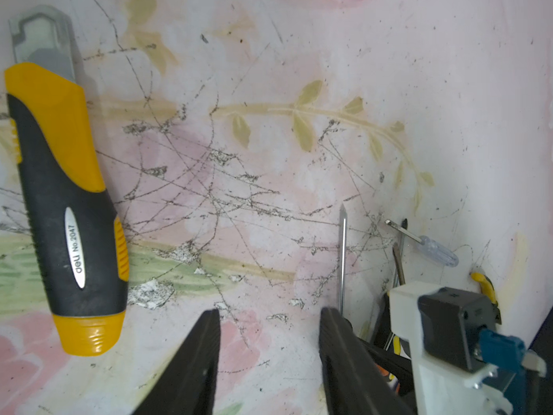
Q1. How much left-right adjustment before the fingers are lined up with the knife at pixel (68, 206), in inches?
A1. Left: 3.7 inches.

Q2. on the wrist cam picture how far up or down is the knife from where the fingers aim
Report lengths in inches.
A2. Up: 0.8 inches.

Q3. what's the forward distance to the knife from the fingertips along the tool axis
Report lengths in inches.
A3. Approx. 1.7 inches.

